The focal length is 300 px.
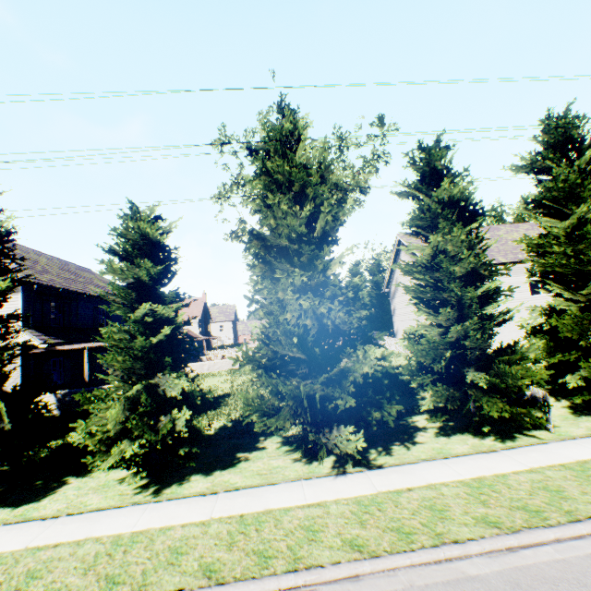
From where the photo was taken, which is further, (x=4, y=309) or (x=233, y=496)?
(x=4, y=309)

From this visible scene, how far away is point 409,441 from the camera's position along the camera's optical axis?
10102 millimetres

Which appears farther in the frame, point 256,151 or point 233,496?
point 256,151

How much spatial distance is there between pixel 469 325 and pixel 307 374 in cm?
544

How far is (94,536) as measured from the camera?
6.63m

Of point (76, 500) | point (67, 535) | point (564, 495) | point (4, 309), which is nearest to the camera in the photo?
point (564, 495)

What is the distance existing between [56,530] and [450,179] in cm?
1475

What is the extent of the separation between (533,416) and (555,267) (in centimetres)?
567

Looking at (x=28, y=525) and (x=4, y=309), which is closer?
(x=28, y=525)

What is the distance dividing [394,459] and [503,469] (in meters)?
2.75

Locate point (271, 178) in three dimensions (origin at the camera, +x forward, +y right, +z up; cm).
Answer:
(995, -82, 393)

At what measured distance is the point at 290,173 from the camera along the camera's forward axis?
959 cm

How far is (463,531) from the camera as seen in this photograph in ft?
18.2

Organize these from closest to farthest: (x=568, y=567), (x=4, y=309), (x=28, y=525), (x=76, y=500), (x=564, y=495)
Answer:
(x=568, y=567) → (x=564, y=495) → (x=28, y=525) → (x=76, y=500) → (x=4, y=309)

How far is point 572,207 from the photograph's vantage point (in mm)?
10906

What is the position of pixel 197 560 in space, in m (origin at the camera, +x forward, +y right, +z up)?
(5.53, -1.84, -4.97)

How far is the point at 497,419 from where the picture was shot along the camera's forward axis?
36.8ft

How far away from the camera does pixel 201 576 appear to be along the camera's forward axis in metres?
5.15

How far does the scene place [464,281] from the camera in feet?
33.1

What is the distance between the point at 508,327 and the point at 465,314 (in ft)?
48.3

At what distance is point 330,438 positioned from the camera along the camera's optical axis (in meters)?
8.84

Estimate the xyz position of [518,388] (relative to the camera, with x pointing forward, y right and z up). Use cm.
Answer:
(890, 672, -279)

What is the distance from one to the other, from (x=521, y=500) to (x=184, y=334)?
9.43m
